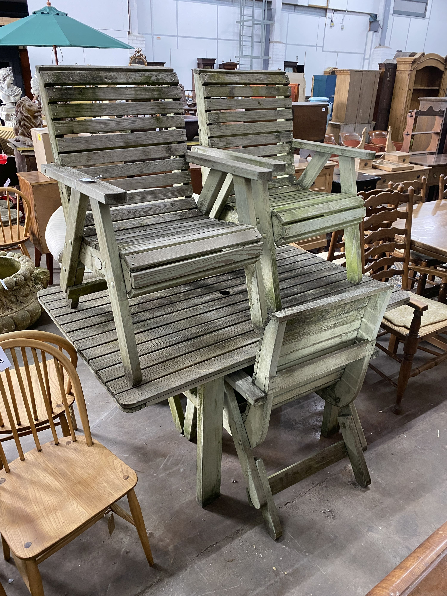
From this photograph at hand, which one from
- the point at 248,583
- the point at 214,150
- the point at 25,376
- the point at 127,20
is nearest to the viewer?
the point at 248,583

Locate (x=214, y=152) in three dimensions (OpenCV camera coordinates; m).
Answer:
(-0.04, -0.74, 2.21)

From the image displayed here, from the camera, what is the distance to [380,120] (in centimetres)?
812

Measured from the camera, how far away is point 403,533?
5.55 ft

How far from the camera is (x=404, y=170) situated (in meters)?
4.70

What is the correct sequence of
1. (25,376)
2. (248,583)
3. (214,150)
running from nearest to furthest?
(248,583) < (25,376) < (214,150)

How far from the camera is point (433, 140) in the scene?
19.2ft

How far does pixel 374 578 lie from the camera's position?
1.53 meters

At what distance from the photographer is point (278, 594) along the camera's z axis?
148 centimetres

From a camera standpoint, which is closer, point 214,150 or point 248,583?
point 248,583

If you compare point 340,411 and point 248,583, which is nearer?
point 248,583

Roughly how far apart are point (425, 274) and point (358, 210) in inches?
49.6

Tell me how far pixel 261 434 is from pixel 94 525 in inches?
31.4

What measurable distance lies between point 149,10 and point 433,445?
1012 cm

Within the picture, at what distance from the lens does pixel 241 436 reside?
161cm

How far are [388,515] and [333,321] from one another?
3.08ft

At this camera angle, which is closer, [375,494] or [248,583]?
[248,583]

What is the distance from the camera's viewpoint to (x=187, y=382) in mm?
1450

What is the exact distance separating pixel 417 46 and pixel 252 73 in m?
13.2

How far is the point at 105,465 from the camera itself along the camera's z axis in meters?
1.41

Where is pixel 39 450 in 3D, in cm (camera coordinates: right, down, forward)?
(-62, 51, 148)

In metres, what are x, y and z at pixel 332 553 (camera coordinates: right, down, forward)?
(0.40, 0.94, 1.61)

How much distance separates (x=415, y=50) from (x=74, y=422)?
14.8 metres
